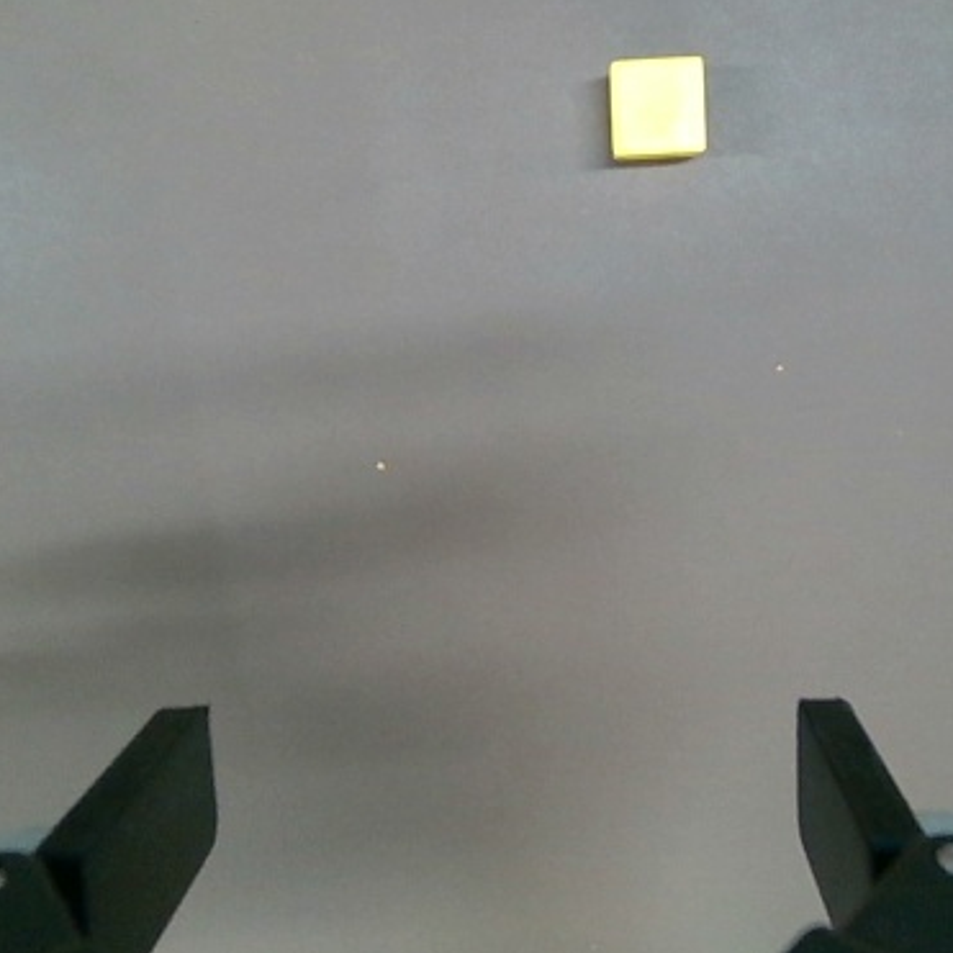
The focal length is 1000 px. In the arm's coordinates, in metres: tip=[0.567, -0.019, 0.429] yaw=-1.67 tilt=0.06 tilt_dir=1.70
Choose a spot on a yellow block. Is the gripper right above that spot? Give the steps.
Yellow block: pixel (658, 109)
Spot straight below the gripper: (586, 368)
Offset right in the image ≈ 0.040 m
Offset up in the image ≈ 0.143 m
Image right, in the arm's axes = (cos(yaw), sin(yaw)) = (cos(-1.67), sin(-1.67)) = (-0.099, -0.995)
Image up, in the arm's axes = (-sin(yaw), cos(yaw)) = (0.995, -0.099)
Move = offset right × image right + offset up × image up = 0.040 × (-0.099, -0.995) + 0.143 × (0.995, -0.099) = (0.138, -0.054) m
Target = tip + move = (0.567, -0.019) + (0.138, -0.054) = (0.705, -0.073) m
Distance to move = √(0.138² + (-0.054)²) = 0.148 m
Lined up (within 0.02 m)? 0.148 ≥ 0.02, so no
